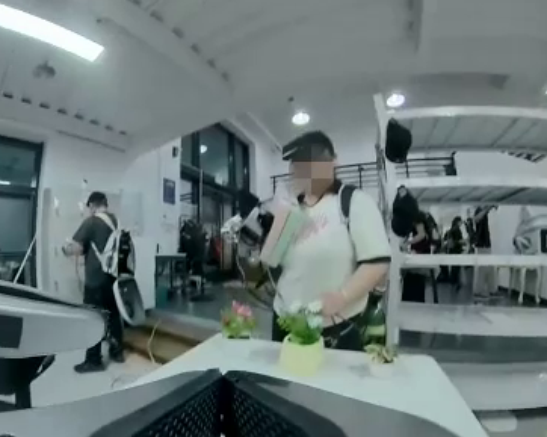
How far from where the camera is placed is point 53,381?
3.106ft

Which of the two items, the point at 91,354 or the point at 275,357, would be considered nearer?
the point at 275,357

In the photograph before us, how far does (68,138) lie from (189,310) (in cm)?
283.0

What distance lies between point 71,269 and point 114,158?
1.798 m

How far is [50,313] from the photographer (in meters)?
0.082

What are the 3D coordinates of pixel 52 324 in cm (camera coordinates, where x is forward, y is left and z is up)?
(8.2, 12.4, -5.6)

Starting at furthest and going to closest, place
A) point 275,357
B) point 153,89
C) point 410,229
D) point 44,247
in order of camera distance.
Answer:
point 153,89, point 44,247, point 410,229, point 275,357

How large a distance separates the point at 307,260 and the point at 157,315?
256.1cm

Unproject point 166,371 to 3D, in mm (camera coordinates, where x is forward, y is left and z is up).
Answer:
(430, 247, -366)

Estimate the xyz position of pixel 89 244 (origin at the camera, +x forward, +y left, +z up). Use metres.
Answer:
(1.552, 1.555, -0.168)

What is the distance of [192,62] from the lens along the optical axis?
1.850 metres

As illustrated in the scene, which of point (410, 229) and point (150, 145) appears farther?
point (150, 145)

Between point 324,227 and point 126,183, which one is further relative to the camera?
point 126,183

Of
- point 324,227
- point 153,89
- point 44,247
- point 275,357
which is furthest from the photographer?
point 153,89

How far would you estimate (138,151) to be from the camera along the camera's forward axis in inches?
118.72

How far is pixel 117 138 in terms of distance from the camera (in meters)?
2.824

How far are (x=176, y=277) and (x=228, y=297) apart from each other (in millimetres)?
1027

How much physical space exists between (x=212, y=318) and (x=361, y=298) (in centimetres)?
218.5

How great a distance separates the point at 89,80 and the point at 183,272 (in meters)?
3.165

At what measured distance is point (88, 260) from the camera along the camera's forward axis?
5.062ft

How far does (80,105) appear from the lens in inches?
81.43

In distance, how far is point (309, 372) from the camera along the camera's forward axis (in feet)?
1.531

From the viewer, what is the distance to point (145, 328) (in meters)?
2.149
